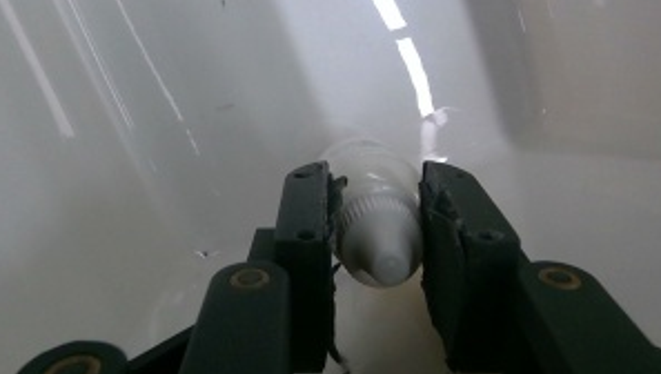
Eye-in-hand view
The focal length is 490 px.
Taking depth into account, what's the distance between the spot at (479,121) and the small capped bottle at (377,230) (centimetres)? 10.6 centimetres
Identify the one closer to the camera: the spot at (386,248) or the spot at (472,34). The spot at (386,248)
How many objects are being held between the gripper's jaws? One object is being held between the jaws.
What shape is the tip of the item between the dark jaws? A cone with a blunt end
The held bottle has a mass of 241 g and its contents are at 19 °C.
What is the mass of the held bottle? 241 g
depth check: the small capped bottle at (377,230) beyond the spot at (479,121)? No
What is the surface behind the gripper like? A smooth, glossy, whitish surface
